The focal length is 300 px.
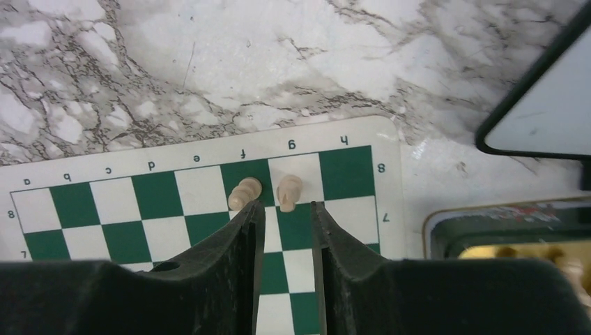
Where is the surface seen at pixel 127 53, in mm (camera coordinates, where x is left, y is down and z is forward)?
(123, -84, 218)

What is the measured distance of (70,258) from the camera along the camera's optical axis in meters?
0.258

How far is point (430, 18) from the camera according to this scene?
7.63 inches

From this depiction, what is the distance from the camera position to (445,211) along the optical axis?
0.217 metres

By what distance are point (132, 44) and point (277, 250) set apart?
0.186 metres

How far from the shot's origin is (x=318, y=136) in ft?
0.706

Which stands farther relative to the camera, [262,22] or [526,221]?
[262,22]

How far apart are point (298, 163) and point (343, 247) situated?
0.137 meters

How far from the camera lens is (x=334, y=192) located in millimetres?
223

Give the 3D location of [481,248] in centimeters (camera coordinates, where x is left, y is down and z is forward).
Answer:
(-10.2, 4.4, 16.6)

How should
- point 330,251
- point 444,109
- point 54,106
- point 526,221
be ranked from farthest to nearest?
point 54,106
point 444,109
point 526,221
point 330,251

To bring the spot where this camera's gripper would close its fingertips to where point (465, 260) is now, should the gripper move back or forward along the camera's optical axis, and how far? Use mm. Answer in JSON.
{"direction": "back", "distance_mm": 115}

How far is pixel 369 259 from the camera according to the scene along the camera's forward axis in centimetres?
7.6

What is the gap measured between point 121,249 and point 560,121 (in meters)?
0.312

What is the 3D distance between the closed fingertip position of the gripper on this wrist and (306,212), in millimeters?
81

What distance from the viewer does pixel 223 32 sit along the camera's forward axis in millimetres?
209

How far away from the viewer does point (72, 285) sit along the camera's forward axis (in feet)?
0.106

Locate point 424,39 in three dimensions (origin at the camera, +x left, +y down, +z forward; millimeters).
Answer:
(-83, -85, 197)

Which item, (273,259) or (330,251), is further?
(273,259)

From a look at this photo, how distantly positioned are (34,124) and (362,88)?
0.838ft

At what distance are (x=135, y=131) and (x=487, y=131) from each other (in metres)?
0.238

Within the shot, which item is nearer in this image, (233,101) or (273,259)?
(233,101)

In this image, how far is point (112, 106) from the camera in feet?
0.745

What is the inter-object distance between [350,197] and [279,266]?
79mm

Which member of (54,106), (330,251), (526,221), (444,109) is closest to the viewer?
(330,251)

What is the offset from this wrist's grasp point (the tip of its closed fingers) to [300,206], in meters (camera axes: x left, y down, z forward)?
(-0.007, 0.009, 0.078)

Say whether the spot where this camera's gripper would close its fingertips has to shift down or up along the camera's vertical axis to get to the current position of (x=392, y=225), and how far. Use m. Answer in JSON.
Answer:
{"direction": "down", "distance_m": 0.023}
